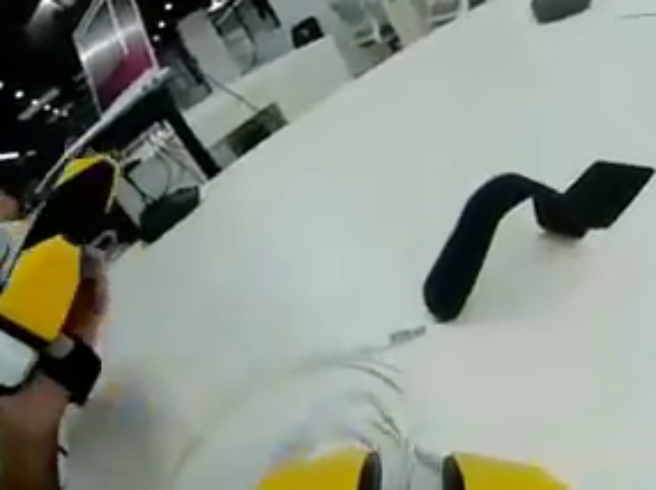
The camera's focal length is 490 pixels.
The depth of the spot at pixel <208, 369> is 25.7 centimeters.
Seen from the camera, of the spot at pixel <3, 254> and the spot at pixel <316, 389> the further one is the spot at pixel <3, 254>.
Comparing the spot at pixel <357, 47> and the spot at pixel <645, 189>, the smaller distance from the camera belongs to the spot at pixel <645, 189>.
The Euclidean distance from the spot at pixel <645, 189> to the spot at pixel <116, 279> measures 55.1 centimeters.
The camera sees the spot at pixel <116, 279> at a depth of 55.4 centimeters.
